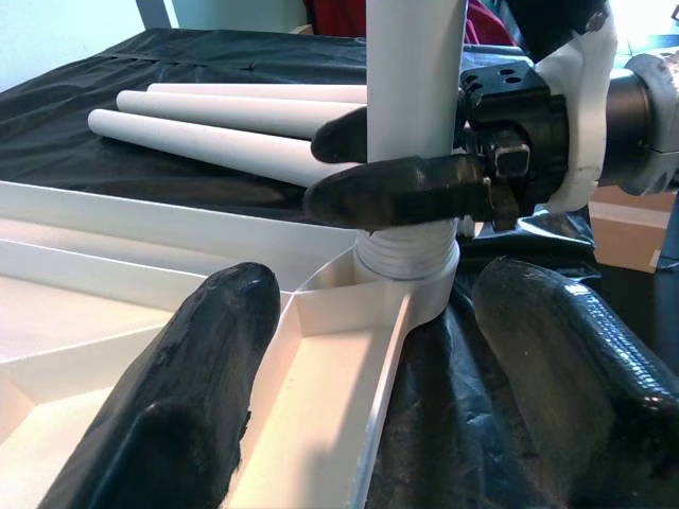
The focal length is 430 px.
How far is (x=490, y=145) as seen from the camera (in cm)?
17.2

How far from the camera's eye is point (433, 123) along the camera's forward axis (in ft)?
0.59

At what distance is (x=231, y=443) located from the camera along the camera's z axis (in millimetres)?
70

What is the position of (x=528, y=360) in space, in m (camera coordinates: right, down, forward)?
(0.035, 0.020, 0.080)

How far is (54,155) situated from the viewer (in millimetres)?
409

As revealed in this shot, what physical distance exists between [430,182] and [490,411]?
0.11m

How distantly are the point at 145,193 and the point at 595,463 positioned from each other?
0.36 m

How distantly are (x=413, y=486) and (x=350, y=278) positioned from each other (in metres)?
0.11

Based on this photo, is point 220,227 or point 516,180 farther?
point 220,227

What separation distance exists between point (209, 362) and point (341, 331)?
0.16 metres

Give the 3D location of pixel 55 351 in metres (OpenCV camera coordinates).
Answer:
(-0.130, 0.044, 0.190)

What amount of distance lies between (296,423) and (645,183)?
0.18 metres

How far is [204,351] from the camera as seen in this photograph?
6.5 cm

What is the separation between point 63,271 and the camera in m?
0.25

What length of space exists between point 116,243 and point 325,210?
19.4 centimetres

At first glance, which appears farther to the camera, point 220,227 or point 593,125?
point 220,227

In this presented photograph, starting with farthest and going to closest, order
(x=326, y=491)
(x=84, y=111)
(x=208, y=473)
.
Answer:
(x=84, y=111)
(x=326, y=491)
(x=208, y=473)

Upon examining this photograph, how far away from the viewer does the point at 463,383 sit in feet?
0.68

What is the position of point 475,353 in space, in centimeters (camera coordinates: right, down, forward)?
(6.8, 5.2, 22.1)

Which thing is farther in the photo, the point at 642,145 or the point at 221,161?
the point at 221,161

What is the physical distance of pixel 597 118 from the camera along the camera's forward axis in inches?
6.46

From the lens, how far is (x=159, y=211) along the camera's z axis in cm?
28.2

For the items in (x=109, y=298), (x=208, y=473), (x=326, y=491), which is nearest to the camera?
(x=208, y=473)
